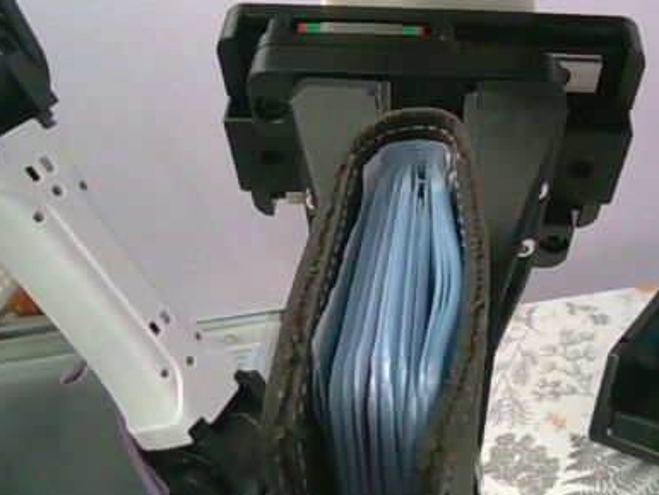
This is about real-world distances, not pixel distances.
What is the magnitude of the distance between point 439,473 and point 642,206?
0.690 metres

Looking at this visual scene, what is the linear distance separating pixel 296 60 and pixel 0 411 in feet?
2.395

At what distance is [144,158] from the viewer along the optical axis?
0.738 metres

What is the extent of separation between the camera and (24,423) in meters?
0.759

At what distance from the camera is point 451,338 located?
8.9 cm

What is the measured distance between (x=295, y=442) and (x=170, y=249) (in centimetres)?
72.3

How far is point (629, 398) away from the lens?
1.761ft

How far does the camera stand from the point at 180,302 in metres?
0.825

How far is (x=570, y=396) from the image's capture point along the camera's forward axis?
0.596 meters

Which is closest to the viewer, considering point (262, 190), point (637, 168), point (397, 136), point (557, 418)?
point (397, 136)

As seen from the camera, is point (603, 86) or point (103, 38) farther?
point (103, 38)

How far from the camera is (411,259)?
0.099m

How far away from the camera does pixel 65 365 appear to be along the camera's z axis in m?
0.830

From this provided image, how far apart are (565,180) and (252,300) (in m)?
0.650

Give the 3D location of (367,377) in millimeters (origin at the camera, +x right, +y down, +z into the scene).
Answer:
(5, 15, 86)

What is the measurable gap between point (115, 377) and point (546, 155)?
0.343 m

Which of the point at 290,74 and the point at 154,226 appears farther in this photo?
the point at 154,226

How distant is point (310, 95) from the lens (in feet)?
0.528

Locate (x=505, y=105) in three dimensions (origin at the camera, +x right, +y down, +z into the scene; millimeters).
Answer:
(38, -30, 156)

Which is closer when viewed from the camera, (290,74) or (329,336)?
(329,336)

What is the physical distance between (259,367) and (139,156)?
23.3cm

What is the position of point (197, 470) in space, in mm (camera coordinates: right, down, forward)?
(-79, 135, 450)

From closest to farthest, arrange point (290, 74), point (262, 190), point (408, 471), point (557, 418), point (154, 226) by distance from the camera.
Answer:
point (408, 471)
point (290, 74)
point (262, 190)
point (557, 418)
point (154, 226)
